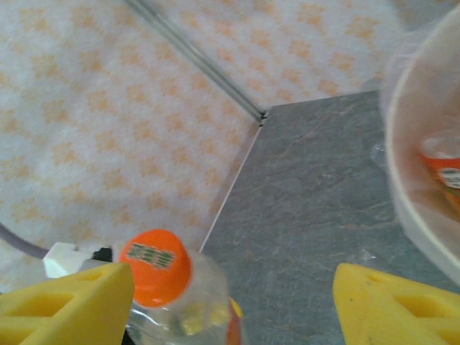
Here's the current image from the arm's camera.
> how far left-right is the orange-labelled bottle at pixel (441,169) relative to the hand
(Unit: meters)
Right: 0.131 meters
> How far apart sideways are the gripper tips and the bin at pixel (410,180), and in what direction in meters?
Right: 0.109 meters
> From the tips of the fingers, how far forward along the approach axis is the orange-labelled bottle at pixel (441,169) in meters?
0.089 meters
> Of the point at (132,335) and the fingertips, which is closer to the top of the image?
The fingertips
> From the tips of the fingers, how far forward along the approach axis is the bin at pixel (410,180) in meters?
0.084 meters
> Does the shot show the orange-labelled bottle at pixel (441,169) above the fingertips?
Yes
